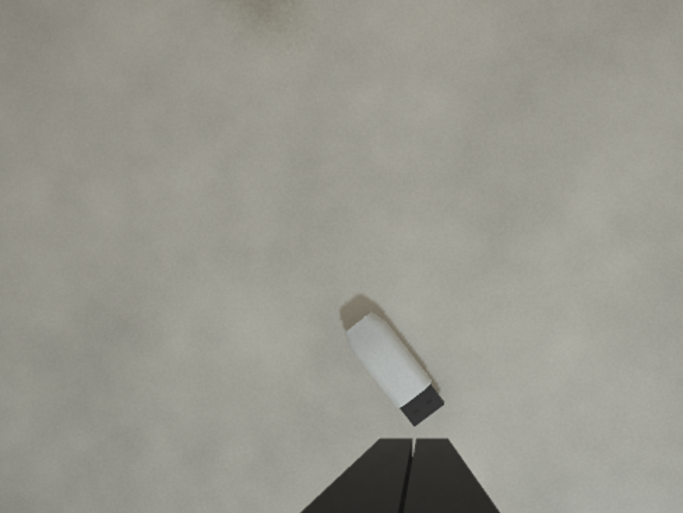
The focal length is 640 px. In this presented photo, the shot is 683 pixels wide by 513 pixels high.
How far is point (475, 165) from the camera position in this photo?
0.225 metres

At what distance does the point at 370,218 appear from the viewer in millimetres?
233

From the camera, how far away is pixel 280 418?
0.245m

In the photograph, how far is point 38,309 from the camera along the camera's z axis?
25.8 cm

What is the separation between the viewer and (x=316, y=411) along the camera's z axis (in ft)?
0.795

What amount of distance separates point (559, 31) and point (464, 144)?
52mm

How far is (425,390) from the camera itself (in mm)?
228

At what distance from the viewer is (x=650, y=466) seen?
8.75 inches

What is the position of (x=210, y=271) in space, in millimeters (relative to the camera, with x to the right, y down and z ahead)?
(-48, 6, 245)

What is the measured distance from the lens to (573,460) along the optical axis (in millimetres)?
227

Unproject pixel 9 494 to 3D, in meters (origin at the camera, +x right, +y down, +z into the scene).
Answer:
(-0.129, 0.093, 0.266)

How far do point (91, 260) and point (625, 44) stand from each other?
0.211m
